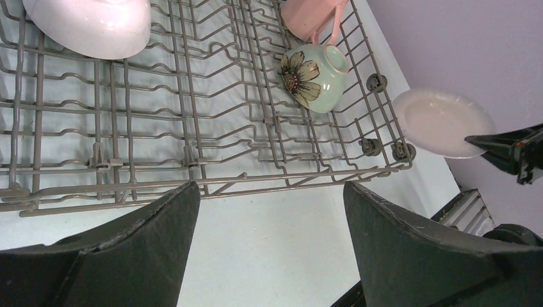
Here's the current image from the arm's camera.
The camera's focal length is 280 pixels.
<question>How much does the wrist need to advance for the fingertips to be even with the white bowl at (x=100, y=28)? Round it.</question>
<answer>7 in</answer>
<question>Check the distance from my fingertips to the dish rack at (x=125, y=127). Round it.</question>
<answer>8 in</answer>
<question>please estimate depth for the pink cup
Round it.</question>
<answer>18 in</answer>
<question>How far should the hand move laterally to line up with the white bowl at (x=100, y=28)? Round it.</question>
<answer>Left 6 in</answer>
